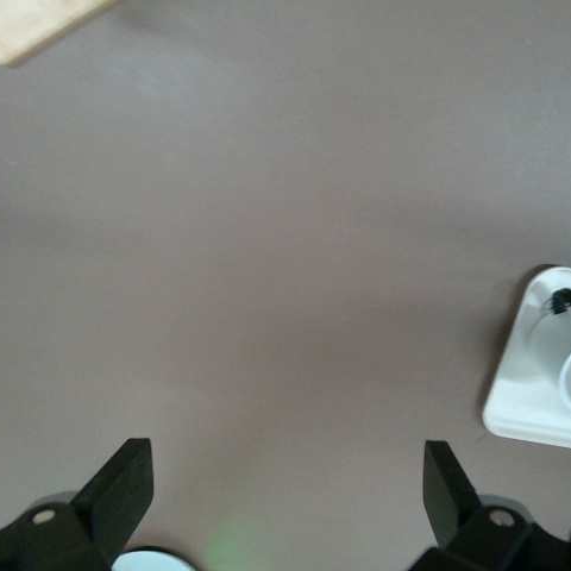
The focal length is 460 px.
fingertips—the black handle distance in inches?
16.3 in

